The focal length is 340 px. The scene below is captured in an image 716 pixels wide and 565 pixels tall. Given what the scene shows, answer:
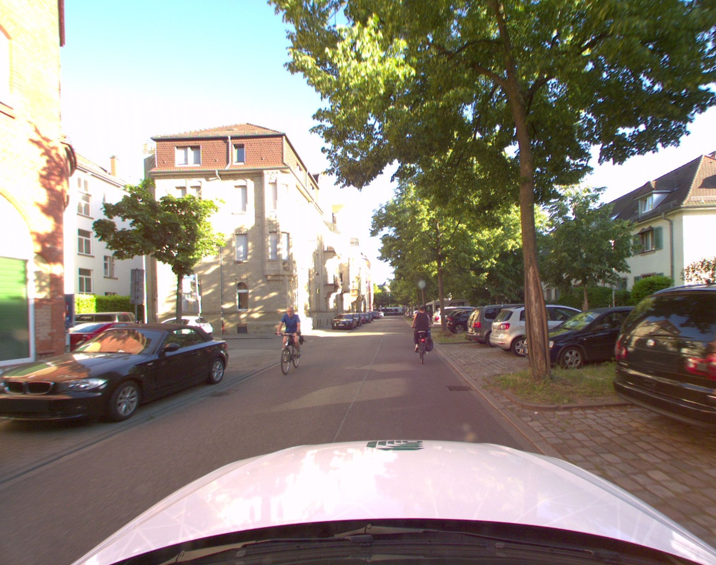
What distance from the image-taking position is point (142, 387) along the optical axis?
5.96 meters

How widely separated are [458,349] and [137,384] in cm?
1022

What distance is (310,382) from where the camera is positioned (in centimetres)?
758

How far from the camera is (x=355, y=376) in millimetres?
8016

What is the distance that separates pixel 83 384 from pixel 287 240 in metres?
21.5

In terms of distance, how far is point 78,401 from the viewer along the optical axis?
5.17 metres

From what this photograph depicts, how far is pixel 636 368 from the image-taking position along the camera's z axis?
3.70m

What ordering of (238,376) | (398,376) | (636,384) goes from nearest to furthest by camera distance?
(636,384) → (398,376) → (238,376)

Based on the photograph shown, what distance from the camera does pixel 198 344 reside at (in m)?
7.52

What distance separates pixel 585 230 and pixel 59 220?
1888cm

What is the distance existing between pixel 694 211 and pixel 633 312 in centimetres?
2073

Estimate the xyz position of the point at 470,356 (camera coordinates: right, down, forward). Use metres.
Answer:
(3.64, 2.37, 10.56)

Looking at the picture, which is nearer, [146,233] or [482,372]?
[482,372]

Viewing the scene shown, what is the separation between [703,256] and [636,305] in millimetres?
20424

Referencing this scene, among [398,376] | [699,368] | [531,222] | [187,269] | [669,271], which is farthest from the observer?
[669,271]

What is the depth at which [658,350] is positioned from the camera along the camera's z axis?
11.3 feet

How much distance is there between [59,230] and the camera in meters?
8.97

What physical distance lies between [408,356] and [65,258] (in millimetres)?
9499

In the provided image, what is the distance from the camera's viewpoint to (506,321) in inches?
409

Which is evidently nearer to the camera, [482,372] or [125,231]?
[482,372]

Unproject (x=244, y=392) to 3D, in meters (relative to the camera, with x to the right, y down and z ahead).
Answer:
(-2.27, 2.23, 7.04)

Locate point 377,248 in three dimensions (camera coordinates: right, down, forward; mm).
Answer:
(2007, -3104, 32485)

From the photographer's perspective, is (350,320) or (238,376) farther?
(350,320)
